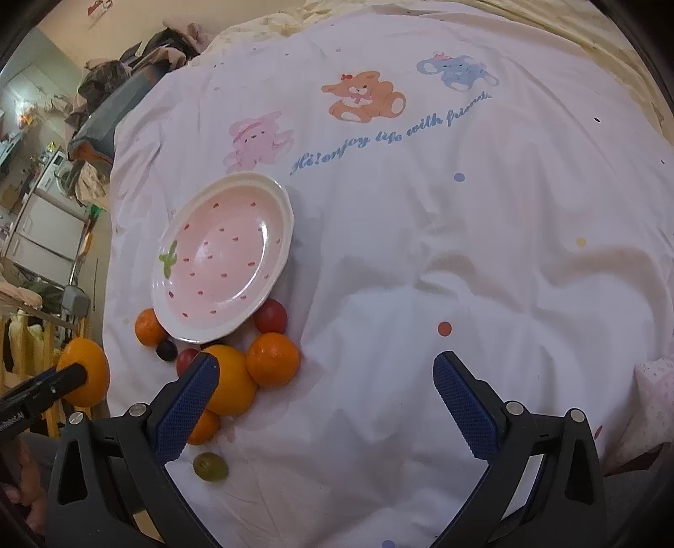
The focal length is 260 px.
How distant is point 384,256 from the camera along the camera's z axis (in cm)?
21.0

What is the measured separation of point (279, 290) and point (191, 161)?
0.30m

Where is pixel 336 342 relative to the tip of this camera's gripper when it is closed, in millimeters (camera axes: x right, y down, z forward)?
(6, 11, 67)

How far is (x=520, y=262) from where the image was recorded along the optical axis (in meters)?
0.17

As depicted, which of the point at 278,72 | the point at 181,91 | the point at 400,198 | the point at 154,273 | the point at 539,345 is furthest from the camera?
the point at 181,91

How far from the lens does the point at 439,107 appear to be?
241mm

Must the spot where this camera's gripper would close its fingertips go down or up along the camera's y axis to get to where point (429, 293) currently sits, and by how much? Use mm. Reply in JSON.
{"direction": "up", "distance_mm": 27}

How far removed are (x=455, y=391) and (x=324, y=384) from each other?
0.375 ft

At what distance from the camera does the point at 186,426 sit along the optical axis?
74 mm

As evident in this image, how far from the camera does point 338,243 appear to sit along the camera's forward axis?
0.22 metres

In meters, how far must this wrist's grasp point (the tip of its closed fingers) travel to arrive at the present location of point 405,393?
0.07

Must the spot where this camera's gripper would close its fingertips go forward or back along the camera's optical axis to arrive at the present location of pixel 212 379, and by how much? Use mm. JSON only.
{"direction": "back", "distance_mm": 26}

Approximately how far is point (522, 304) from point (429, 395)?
0.10 meters

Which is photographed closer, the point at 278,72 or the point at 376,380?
the point at 376,380

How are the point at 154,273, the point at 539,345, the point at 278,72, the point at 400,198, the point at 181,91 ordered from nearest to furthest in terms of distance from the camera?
1. the point at 539,345
2. the point at 400,198
3. the point at 154,273
4. the point at 278,72
5. the point at 181,91

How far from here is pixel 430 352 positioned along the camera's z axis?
0.543 feet

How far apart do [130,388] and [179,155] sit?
0.39 meters

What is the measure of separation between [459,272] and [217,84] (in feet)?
1.85

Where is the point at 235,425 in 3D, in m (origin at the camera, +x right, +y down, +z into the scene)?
(-0.080, 0.127, 0.192)

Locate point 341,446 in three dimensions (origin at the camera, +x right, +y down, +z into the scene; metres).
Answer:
(0.010, 0.114, 0.153)

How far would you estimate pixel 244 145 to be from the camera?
0.33 meters

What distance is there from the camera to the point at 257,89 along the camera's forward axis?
0.38 meters

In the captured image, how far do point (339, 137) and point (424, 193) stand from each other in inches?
4.97

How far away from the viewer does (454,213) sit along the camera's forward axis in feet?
0.65

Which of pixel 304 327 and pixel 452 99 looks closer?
pixel 304 327

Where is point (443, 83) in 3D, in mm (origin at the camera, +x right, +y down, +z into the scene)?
(158, -268, 250)

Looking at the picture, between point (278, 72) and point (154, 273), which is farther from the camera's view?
point (278, 72)
